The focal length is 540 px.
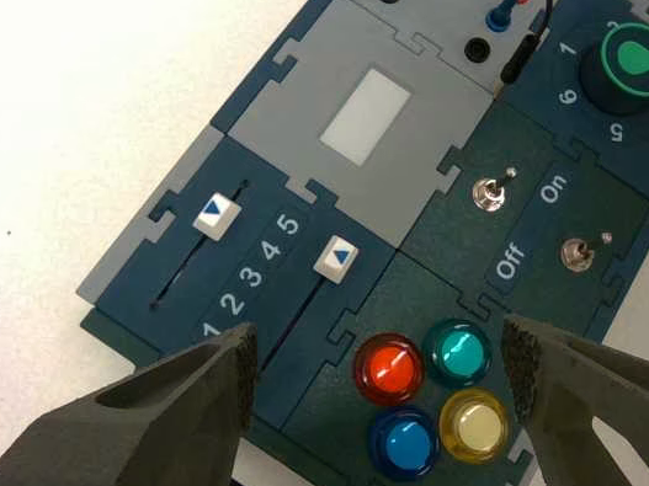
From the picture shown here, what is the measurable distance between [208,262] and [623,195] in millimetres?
213

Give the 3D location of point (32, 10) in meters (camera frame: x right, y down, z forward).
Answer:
(-0.191, -0.153, 0.357)

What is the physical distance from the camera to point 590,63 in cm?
27.2

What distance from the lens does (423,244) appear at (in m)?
0.257

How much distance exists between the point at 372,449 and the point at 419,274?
0.082m

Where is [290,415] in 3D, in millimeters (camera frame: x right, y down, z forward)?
(-15, 76, 235)

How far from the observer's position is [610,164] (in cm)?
27.5

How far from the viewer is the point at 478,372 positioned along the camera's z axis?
0.793ft

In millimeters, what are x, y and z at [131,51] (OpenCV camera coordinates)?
(-127, -127, 358)

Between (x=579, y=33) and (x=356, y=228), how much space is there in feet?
0.555

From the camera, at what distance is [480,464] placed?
0.782ft

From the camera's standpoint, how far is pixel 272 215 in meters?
0.253

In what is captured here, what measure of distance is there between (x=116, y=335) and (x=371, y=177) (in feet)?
0.451

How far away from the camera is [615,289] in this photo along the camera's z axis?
26.1 centimetres

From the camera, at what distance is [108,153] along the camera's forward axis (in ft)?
1.124

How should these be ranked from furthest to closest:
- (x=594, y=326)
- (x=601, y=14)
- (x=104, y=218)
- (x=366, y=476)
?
(x=104, y=218)
(x=601, y=14)
(x=594, y=326)
(x=366, y=476)

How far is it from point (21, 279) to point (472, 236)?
0.261m

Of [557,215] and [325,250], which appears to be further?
[557,215]

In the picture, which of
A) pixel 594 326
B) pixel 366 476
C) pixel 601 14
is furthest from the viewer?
pixel 601 14

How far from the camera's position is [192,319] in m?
0.240

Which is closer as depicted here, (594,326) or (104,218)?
(594,326)

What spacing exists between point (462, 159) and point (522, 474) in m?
0.153

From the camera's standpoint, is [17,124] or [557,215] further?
[17,124]
